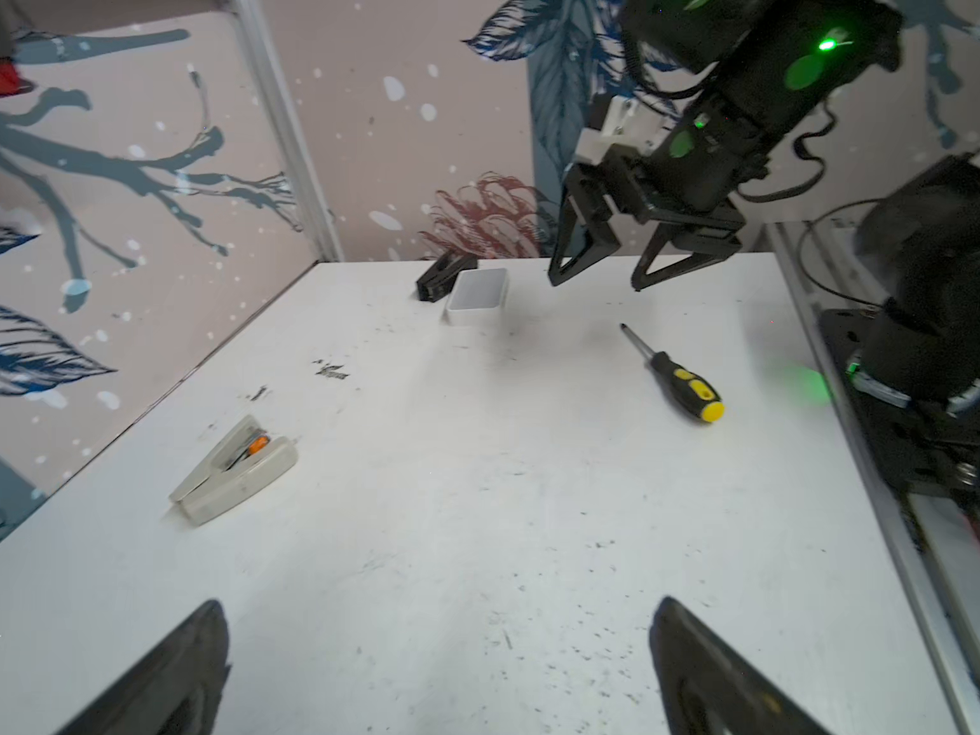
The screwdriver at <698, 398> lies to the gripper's right.
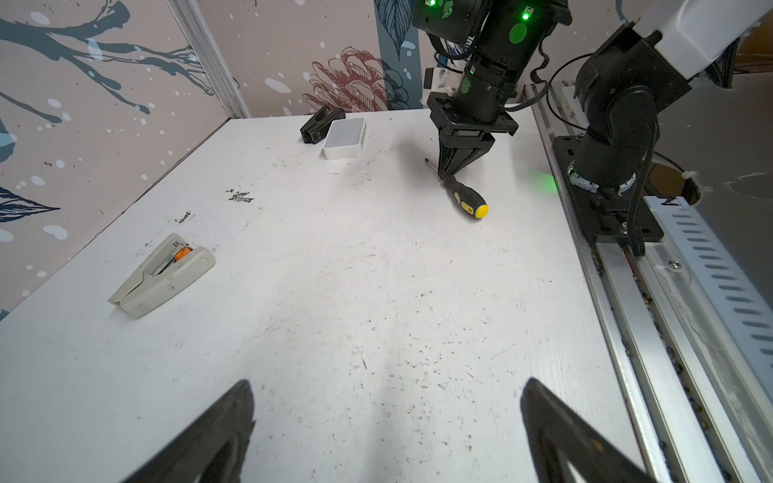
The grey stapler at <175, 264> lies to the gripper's left.
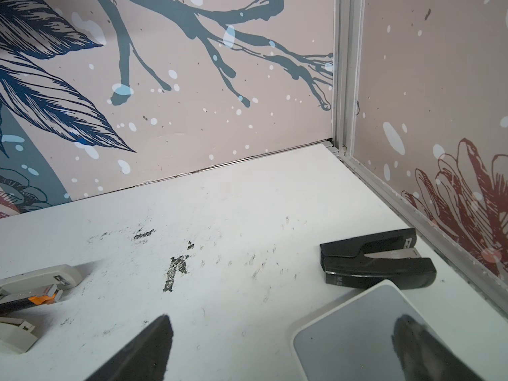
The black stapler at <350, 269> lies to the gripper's right.
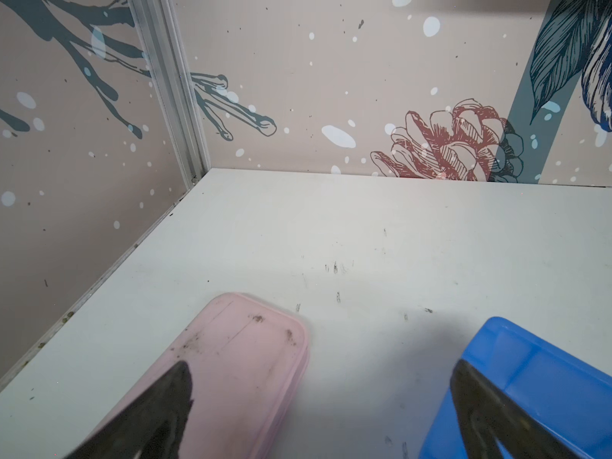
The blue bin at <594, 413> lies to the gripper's right.
